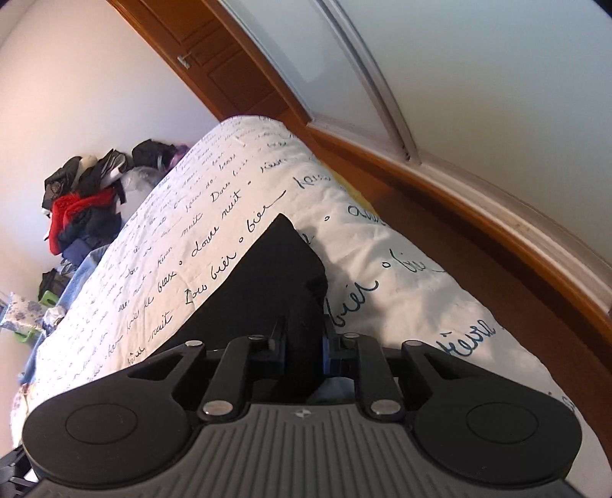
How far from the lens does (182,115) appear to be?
6.589ft

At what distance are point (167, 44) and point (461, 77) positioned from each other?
2.268m

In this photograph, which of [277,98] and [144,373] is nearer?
[144,373]

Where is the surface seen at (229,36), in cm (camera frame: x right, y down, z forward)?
(-61.7, -180.4, 174.5)

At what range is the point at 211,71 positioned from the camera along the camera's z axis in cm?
187.5

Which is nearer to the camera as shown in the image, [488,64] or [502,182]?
[488,64]

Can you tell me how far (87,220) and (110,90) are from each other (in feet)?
3.635

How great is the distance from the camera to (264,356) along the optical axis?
0.092m

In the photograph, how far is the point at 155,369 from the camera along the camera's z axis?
7.3cm

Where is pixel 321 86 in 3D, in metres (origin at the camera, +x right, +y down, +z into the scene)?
(0.062, -0.700, 1.010)

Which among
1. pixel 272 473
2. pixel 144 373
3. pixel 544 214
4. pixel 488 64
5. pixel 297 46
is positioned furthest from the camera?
pixel 297 46

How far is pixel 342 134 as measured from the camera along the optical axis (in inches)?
44.23

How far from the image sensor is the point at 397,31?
1.512 ft

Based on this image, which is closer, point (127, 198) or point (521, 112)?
point (521, 112)

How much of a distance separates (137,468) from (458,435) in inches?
2.42

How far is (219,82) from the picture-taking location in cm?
195.6

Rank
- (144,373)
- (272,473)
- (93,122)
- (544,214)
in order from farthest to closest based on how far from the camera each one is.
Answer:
(93,122) > (544,214) > (144,373) > (272,473)

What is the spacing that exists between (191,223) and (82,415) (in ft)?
1.303

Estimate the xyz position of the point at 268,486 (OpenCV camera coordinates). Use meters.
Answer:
(-0.006, 0.037, 0.035)

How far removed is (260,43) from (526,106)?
129.4 cm

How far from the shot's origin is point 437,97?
0.536 metres

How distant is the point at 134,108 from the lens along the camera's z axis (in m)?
1.804

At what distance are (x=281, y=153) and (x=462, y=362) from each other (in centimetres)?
32.1
